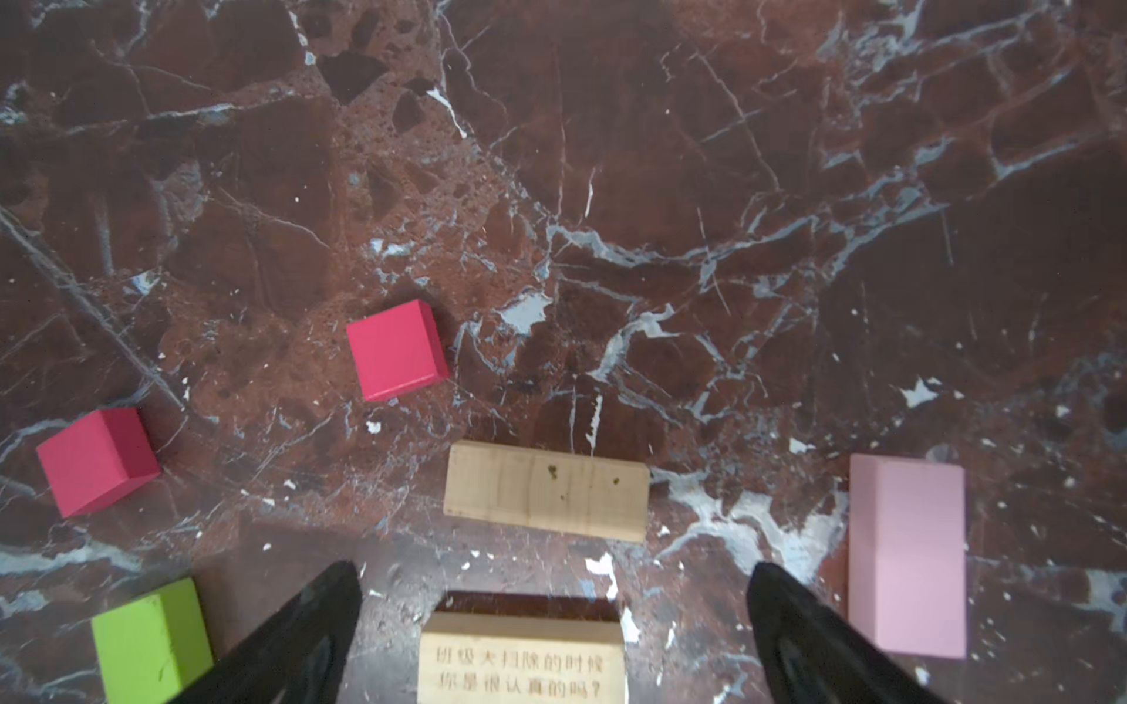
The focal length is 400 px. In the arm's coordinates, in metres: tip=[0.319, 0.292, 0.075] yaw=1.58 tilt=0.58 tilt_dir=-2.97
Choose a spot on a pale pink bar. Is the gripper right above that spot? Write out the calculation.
Pale pink bar: at (906, 494)
Spot straight below the gripper: (560, 516)
Gap right in the picture ≈ 0.121 m
Gap up in the picture ≈ 0.009 m
Picture right, in the arm's axes = (cos(yaw), sin(yaw)) = (cos(1.58), sin(1.58)) = (-0.009, 1.000)
Picture up, in the arm's axes = (-sin(yaw), cos(yaw)) = (-1.000, -0.009)
Move = gap right × picture right + gap up × picture up = 0.121 × (-0.009, 1.000) + 0.009 × (-1.000, -0.009) = (-0.010, 0.121) m
Goal = tip + move = (0.319, 0.292) + (-0.010, 0.121) = (0.309, 0.413) m
Length of the move = √((-0.010)² + 0.121²) = 0.121 m
Lined up (within 0.02 m)? 0.121 ≥ 0.02, so no
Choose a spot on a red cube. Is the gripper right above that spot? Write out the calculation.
Red cube: at (397, 348)
Spot straight below the gripper: (560, 516)
Gap right in the picture ≈ -0.062 m
Gap up in the picture ≈ 0.059 m
Picture right, in the arm's axes = (cos(yaw), sin(yaw)) = (cos(1.58), sin(1.58)) = (-0.009, 1.000)
Picture up, in the arm's axes = (-sin(yaw), cos(yaw)) = (-1.000, -0.009)
Move = gap right × picture right + gap up × picture up = -0.062 × (-0.009, 1.000) + 0.059 × (-1.000, -0.009) = (-0.058, -0.063) m
Goal = tip + move = (0.319, 0.292) + (-0.058, -0.063) = (0.261, 0.229) m
Length of the move = √((-0.058)² + (-0.063)²) = 0.086 m
Lined up (within 0.02 m)? 0.086 ≥ 0.02, so no
